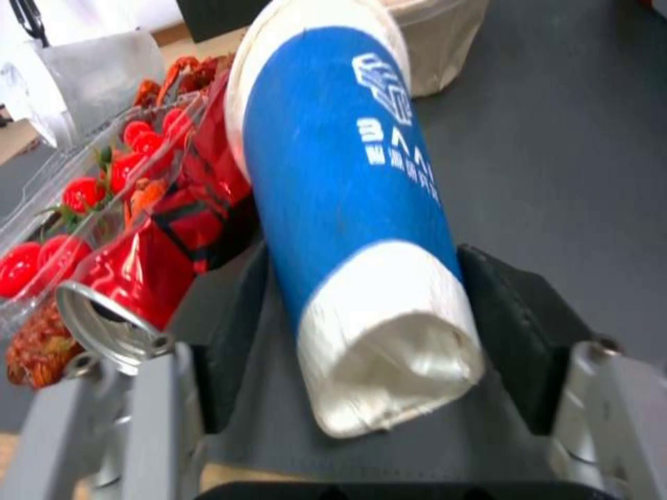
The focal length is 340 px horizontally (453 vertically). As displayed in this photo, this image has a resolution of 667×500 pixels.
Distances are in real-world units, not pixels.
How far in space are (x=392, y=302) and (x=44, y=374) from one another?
17.3 cm

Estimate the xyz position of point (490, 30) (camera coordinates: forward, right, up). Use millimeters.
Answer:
(294, 135, 146)

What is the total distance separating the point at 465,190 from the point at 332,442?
0.390ft

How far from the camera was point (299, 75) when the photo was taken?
4.75 inches

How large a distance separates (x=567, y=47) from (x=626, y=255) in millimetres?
161

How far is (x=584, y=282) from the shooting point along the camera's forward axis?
5.11 inches

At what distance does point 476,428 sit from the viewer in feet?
0.37

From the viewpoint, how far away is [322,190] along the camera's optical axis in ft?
0.32

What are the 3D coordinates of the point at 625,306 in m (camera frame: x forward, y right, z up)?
(0.120, 0.103, -0.014)

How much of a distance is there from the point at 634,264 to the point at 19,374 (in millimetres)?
270

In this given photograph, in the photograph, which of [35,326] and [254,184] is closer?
[254,184]

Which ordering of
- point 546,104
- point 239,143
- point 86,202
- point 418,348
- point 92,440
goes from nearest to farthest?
point 92,440, point 418,348, point 239,143, point 546,104, point 86,202

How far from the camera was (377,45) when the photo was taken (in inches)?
5.15

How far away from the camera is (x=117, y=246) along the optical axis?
13.4 centimetres

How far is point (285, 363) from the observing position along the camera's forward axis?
149 mm

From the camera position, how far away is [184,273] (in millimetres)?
147

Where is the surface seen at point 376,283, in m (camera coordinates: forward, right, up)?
(0.082, 0.010, -0.006)

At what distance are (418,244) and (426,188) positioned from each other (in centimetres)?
2.1

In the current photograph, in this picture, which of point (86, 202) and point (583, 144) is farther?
point (86, 202)

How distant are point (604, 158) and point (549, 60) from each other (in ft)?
0.33

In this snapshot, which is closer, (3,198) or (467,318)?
(467,318)

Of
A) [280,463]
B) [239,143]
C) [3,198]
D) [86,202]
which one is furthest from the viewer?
[3,198]

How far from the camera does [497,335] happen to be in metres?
0.10
